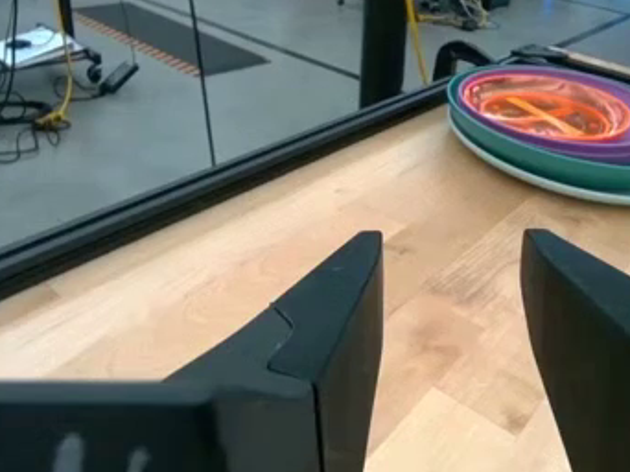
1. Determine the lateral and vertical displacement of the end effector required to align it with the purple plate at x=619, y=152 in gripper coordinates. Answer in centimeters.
17.6 right / 10.6 down
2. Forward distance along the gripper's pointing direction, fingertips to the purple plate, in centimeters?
37.0
